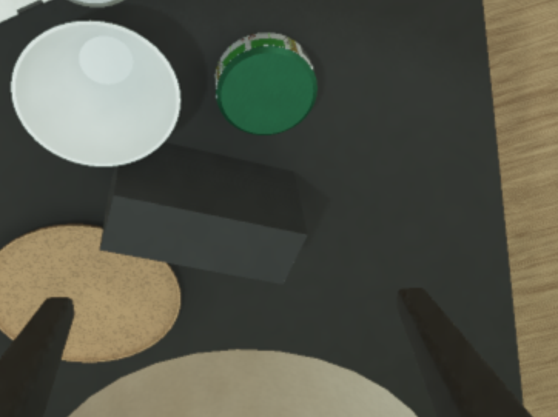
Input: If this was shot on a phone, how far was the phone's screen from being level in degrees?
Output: 40
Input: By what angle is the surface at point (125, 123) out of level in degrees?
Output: 59
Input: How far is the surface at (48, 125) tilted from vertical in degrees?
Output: 27
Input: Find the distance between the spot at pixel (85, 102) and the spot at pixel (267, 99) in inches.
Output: 6
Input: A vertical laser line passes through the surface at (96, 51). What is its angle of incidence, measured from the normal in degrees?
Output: 0
